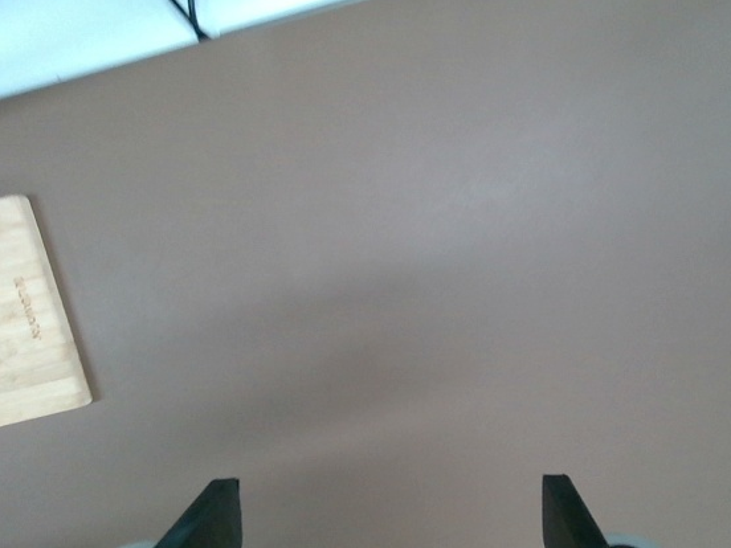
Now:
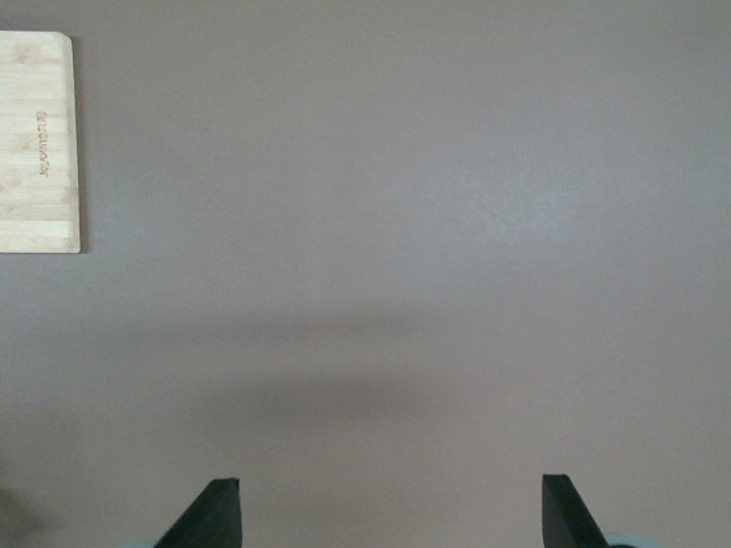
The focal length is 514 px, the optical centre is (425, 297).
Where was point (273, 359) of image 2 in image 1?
[308, 457]
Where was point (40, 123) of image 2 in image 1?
[20, 289]
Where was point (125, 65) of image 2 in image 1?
[87, 209]
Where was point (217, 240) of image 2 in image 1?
[223, 356]
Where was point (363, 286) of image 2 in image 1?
[377, 366]
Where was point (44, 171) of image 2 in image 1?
[36, 334]
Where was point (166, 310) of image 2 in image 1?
[191, 436]
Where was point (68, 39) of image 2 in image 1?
[25, 198]
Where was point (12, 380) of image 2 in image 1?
[60, 540]
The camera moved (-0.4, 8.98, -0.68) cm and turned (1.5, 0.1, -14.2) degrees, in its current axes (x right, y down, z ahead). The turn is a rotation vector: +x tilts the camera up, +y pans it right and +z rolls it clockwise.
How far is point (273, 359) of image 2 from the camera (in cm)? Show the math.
In image 1: (308, 457)
Lens distortion: small
With the camera's turn undone = (308, 457) rotated by (-1.5, -0.1, 14.2) degrees = (269, 438)
Parallax in y = 438 - 359 = 79 px
Pixels from centre = 438 - 297 = 141 px
Depth = (focal length * move down - pixels from centre * move ahead) / parallax = (514 * 8.98 - 141 * (-0.68)) / 79 = (4615.72 - (-95.88)) / 79 = 4711.6 / 79 = 59.6 cm
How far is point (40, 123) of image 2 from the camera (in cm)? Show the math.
In image 1: (20, 289)
Lens distortion: small
With the camera's turn undone = (20, 289) rotated by (-1.5, -0.1, 14.2) degrees = (32, 203)
Parallax in y = 203 - 123 = 80 px
Pixels from centre = 203 - 297 = -94 px
Depth = (focal length * move down - pixels from centre * move ahead) / parallax = (514 * 8.98 - (-94) * (-0.68)) / 80 = (4615.72 - 63.92) / 80 = 4551.8 / 80 = 56.9 cm
